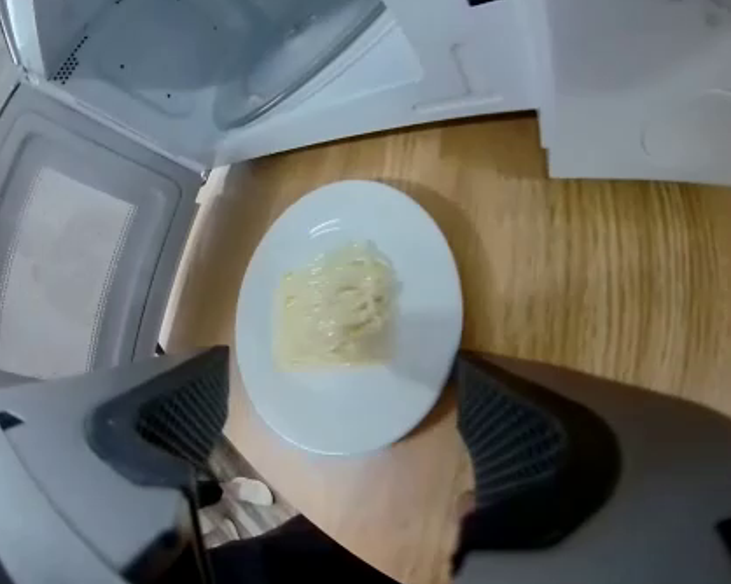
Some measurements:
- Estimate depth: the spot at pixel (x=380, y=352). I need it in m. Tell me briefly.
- Somewhere near 0.136 m.
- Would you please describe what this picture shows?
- A white plate holding a pale, creamy-looking food sits on a wood-grain surface between two gripper fingers, in front of an open microwave.
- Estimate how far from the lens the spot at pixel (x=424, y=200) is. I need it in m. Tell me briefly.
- I'd estimate 0.137 m.
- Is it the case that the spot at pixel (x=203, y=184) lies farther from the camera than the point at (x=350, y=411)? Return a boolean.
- true
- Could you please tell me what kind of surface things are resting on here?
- They are resting on a light brown surface with a wood-grain look.
